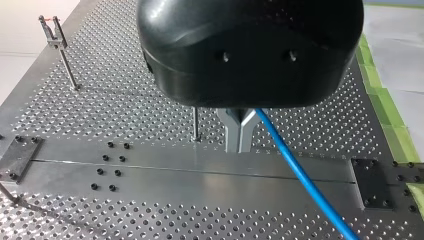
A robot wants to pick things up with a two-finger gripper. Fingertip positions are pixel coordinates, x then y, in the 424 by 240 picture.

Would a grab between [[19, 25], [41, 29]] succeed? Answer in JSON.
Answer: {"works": false, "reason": "misses"}

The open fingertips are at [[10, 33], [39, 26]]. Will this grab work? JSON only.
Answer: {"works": false, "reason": "misses"}

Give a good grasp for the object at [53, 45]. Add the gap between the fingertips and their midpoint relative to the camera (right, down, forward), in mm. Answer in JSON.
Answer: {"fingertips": [[41, 29], [64, 32]], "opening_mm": 48, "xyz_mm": [-303, -179, 572]}

